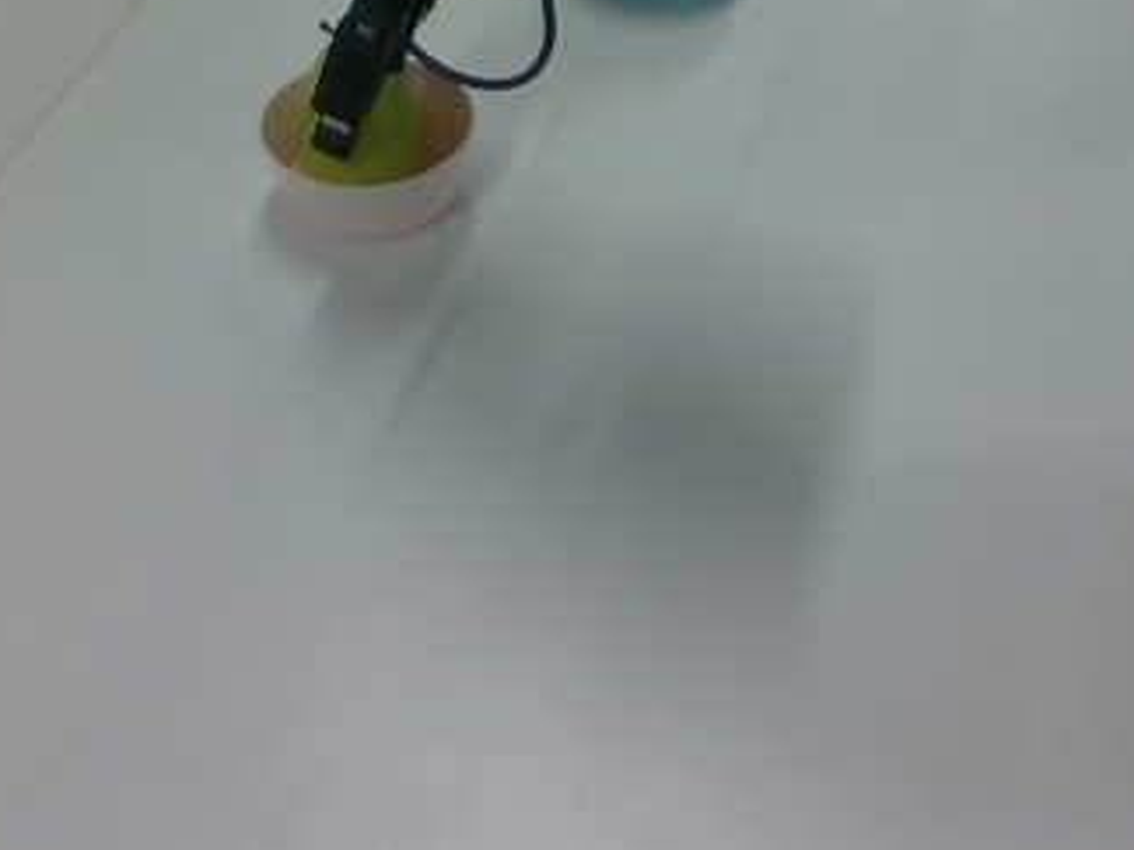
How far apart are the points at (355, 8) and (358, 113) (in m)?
0.057
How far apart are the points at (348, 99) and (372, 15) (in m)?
0.049
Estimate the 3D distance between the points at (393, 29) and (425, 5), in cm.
2.4
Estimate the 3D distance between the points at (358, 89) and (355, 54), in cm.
2.0
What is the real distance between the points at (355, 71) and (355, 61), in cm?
0.8
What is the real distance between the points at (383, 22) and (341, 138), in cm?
7.5
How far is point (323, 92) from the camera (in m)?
1.057
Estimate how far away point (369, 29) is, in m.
1.036
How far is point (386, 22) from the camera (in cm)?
105.8
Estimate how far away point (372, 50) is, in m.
1.033
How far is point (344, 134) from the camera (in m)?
1.092
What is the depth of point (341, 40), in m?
1.036
